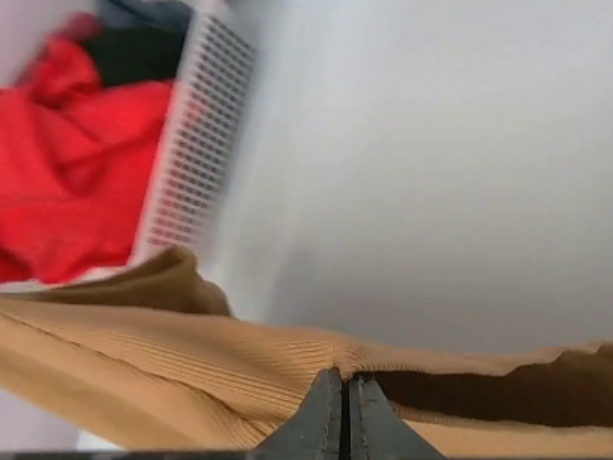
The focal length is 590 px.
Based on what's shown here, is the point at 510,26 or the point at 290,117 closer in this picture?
the point at 510,26

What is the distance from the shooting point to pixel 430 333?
17.36 inches

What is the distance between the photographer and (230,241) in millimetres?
621

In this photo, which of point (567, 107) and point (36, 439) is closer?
point (567, 107)

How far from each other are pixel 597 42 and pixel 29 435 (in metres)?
0.84

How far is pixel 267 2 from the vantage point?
0.64 m

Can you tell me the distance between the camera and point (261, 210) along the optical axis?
1.952 ft

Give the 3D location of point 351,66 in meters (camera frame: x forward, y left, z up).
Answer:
(0.541, -0.040, 0.146)

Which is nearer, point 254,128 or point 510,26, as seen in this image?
point 510,26

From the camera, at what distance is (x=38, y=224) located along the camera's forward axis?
25.54 inches

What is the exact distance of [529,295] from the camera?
0.39m

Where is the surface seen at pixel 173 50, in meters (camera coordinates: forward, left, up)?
(0.670, 0.144, 0.195)

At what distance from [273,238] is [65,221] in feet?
0.77

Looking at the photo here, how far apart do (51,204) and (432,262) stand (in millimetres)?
408

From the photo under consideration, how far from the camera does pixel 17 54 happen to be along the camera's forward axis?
77.4 cm

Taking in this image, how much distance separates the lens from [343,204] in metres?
0.52

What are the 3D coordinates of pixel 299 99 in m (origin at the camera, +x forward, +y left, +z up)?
(0.582, 0.007, 0.126)

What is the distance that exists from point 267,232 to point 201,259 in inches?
3.98

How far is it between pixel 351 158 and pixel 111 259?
0.31 meters

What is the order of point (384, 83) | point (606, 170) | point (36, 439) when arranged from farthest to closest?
point (36, 439), point (384, 83), point (606, 170)

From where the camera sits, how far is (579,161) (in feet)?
1.26

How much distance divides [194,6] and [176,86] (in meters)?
0.10

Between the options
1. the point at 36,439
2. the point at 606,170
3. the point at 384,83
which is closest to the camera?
the point at 606,170
